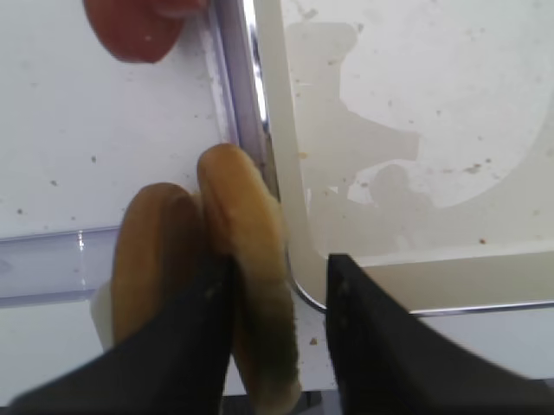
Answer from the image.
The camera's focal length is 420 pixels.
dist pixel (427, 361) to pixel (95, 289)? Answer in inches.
7.0in

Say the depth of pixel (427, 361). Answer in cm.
6.6cm

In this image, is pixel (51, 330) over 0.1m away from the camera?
Yes

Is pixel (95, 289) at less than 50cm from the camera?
Yes

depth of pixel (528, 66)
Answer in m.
0.160m

